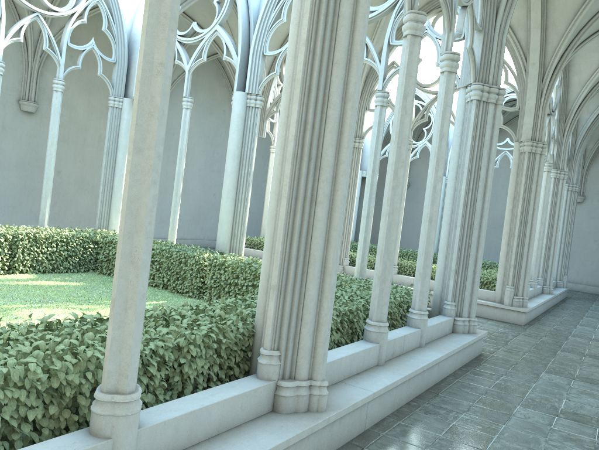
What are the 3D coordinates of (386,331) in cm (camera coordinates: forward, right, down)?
(546, 92, 112)

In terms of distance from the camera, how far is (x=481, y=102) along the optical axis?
7691 millimetres

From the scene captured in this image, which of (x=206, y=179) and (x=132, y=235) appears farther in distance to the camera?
(x=206, y=179)

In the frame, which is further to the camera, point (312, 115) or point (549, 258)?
point (549, 258)

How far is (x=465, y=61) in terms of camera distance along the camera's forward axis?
7964mm

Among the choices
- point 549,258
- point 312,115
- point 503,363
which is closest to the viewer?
point 312,115

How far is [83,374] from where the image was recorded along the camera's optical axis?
10.3 feet

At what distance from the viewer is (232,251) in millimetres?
10308

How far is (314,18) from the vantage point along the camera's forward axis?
3.81 metres

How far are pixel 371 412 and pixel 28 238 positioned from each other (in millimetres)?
7952

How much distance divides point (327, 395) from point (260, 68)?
7.65m

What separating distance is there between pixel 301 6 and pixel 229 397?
2962 millimetres

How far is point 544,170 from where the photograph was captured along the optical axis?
563 inches

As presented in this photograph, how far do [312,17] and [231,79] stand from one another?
18.4m

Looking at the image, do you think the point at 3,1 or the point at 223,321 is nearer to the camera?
the point at 223,321

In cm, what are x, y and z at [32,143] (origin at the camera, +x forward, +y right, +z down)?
(1498, -771, -236)

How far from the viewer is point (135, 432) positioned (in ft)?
8.89

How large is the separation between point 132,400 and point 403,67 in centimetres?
426

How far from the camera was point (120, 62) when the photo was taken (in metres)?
12.2

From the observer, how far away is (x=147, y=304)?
8418 millimetres

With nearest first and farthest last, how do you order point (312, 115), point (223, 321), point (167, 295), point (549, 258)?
1. point (312, 115)
2. point (223, 321)
3. point (167, 295)
4. point (549, 258)

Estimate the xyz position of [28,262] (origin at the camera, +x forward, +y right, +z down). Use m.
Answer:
(9.86, -5.15, 0.71)

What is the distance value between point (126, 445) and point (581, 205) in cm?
2371
